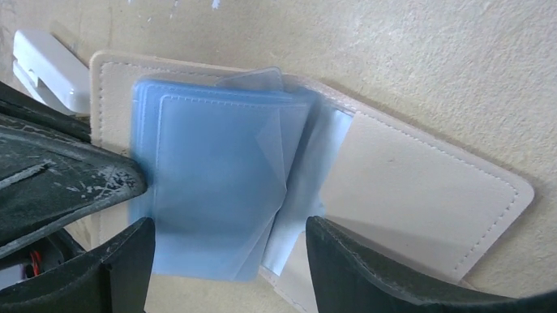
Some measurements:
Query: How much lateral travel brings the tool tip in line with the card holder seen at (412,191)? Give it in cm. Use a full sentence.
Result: The lateral offset of the card holder seen at (412,191) from the gripper fingertips is 6.7 cm to the right.
